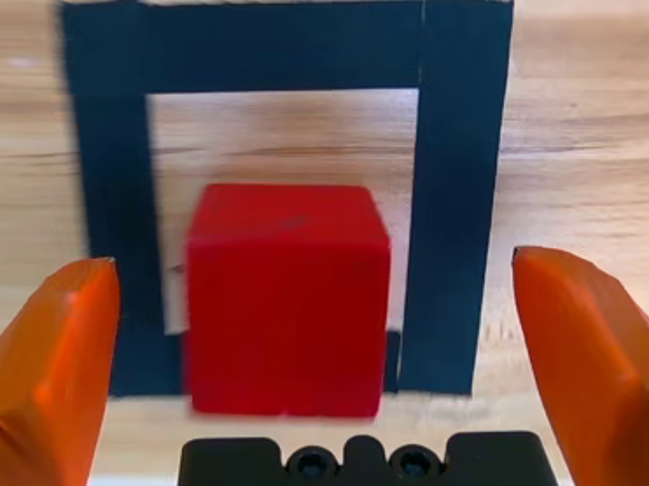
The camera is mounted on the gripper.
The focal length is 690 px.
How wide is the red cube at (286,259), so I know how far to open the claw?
3.8 cm.

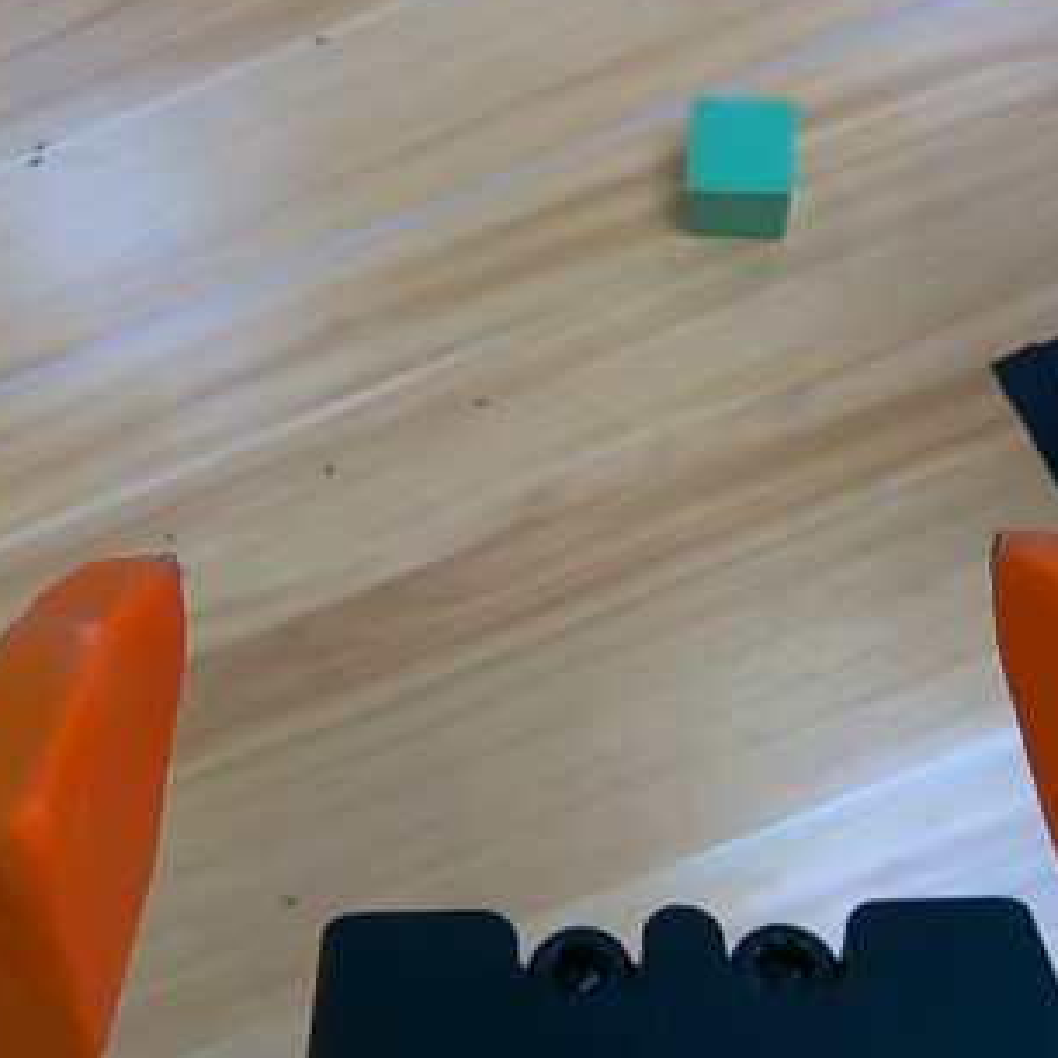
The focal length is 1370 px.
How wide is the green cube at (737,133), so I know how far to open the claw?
4.0 cm.

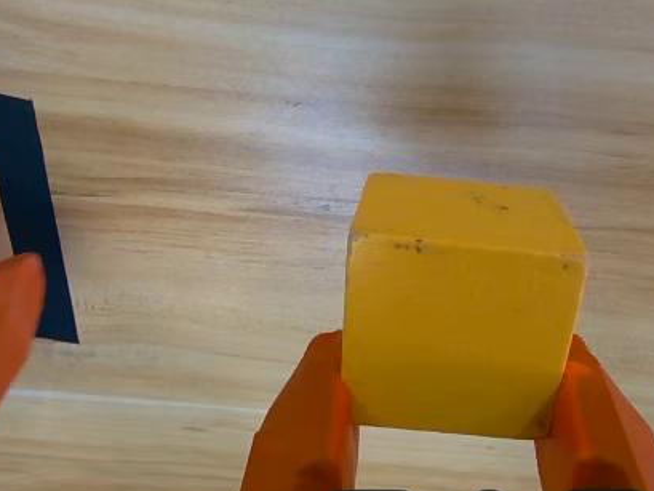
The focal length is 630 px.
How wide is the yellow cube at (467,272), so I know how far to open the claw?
4.3 cm.

